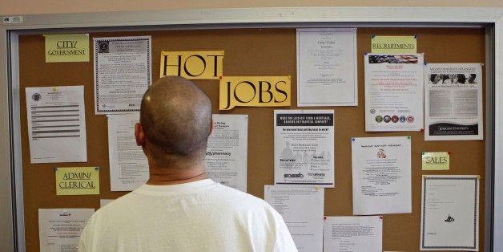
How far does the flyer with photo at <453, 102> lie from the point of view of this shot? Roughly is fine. It's roughly 1.66 m from the lens.
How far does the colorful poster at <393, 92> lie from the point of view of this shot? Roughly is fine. It's roughly 1.66 m from the lens.
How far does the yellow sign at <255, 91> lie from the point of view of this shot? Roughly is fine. It's roughly 1.66 m from the lens.
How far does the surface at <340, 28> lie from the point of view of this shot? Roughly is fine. It's roughly 1.66 m from the lens.
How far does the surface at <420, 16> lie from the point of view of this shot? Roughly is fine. It's roughly 1.63 m from the lens.
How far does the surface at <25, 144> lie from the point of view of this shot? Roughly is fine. It's roughly 1.71 m from the lens.
